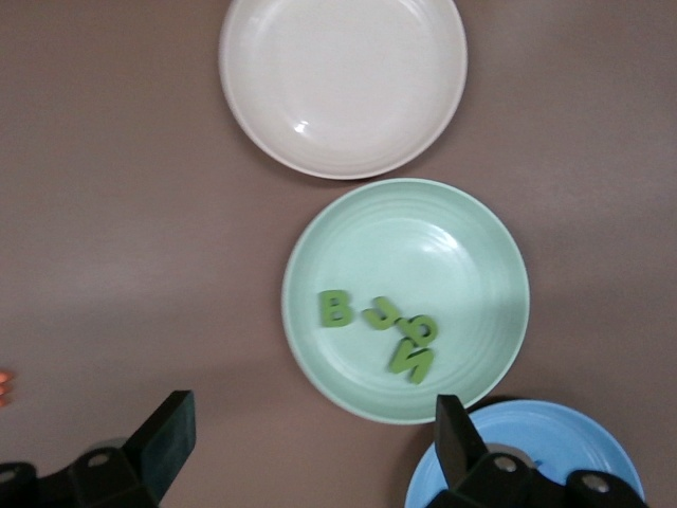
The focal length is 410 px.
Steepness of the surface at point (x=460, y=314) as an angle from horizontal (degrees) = 3
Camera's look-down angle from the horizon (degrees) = 89
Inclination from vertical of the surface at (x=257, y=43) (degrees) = 70
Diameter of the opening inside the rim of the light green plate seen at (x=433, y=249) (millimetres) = 189
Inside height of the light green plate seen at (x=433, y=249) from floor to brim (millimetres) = 23
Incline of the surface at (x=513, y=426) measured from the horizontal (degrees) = 16
